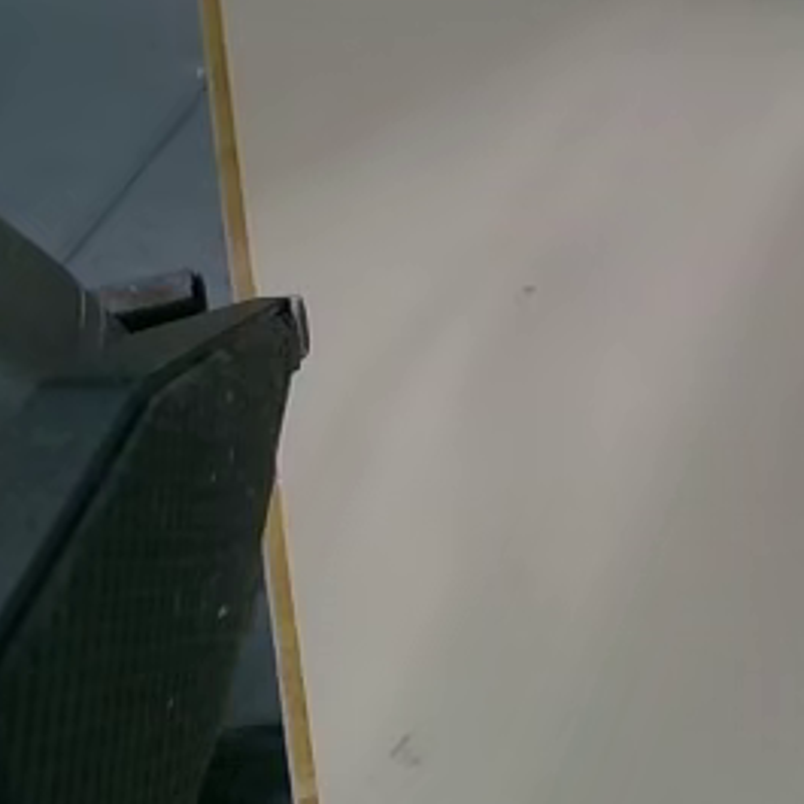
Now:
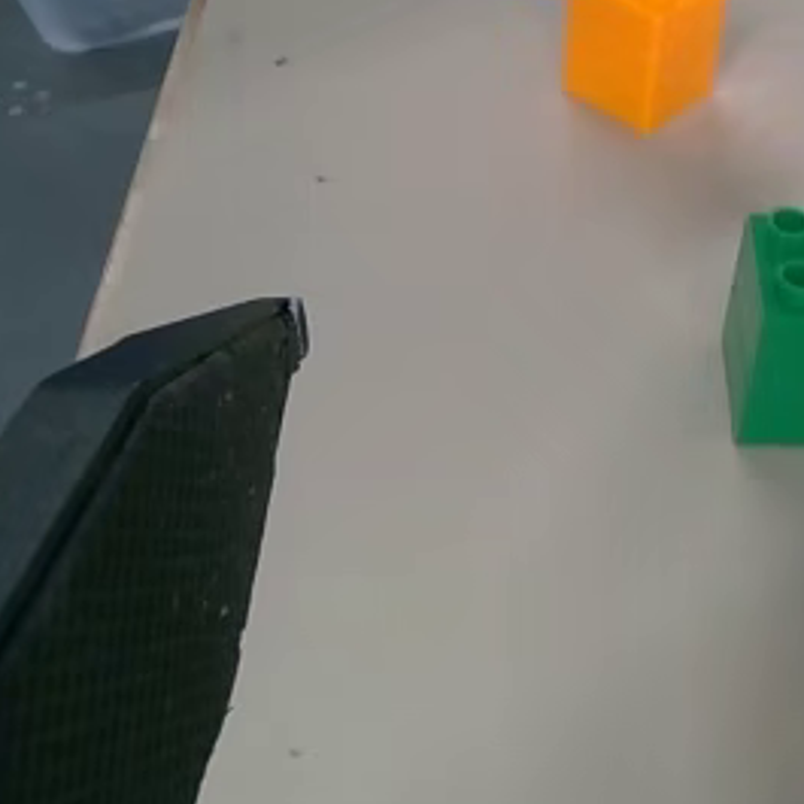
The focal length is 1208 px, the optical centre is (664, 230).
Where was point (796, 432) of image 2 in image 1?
out of view
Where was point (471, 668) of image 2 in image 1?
[659, 216]
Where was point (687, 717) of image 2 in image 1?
out of view
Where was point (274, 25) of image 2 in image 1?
out of view
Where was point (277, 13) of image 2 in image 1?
out of view
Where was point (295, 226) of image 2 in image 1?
out of view
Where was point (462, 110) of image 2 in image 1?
out of view
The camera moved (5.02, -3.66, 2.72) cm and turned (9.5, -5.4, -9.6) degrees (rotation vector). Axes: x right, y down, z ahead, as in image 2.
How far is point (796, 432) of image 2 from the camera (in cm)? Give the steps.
Match in image 1: out of view, so can't triangulate
Depth by eye ≈ 24.3 cm
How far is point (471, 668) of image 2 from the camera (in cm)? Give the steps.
Match in image 1: (659, 216)
Lens distortion: small
With the camera's turn undone = (659, 216) rotated by (-9.5, 5.4, 9.6) degrees = (759, 426)
Parallax in x = 759 − 471 = 288 px
Pixels from centre = 759 − 664 = 95 px
Depth = (focal length × move right − pixels from centre × move ahead) / parallax = (1208 × 5.02 − 95 × 2.72) / 288 = (6064.16 − 258.4) / 288 = 5805.76 / 288 = 20.2 cm
